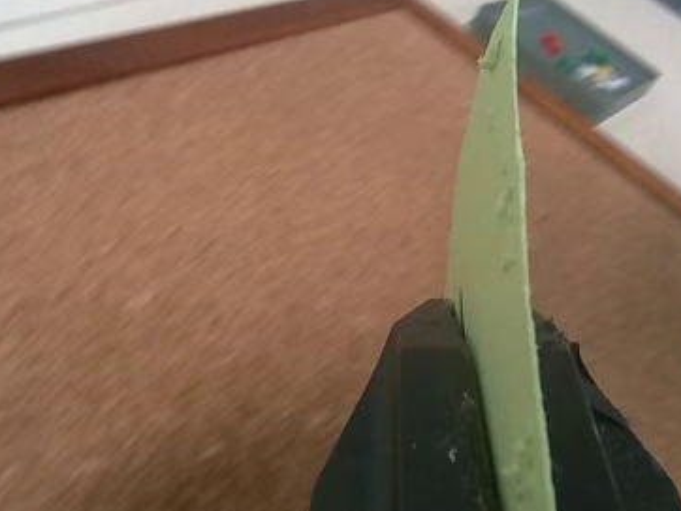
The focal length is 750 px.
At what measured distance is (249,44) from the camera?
0.908ft

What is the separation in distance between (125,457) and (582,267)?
0.166m

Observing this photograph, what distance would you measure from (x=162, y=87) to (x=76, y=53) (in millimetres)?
27

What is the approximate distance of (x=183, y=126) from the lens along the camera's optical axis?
229mm

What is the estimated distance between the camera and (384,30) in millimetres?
328

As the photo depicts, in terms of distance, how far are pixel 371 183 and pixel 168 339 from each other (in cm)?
9.5

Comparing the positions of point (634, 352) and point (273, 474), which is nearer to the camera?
point (273, 474)

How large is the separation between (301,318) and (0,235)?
7.2 centimetres

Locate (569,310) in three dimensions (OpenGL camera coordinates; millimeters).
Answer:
(73, -18, -231)

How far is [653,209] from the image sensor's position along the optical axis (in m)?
0.304

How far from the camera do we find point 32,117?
0.208 meters

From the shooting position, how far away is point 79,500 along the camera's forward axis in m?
0.139

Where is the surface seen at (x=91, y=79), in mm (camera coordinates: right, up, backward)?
(-74, 52, -227)

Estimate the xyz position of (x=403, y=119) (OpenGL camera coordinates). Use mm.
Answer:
(24, 51, -279)

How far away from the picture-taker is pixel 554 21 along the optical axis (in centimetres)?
43.1

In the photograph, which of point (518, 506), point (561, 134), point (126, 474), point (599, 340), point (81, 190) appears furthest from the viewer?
point (561, 134)

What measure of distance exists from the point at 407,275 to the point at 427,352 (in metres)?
0.141

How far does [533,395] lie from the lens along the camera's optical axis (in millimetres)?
63

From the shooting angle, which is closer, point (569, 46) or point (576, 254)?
point (576, 254)

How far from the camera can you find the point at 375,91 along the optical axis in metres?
0.287

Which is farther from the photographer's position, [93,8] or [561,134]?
[561,134]

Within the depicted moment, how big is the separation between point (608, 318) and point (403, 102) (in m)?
0.114

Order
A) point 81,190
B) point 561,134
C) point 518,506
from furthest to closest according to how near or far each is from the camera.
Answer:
point 561,134, point 81,190, point 518,506
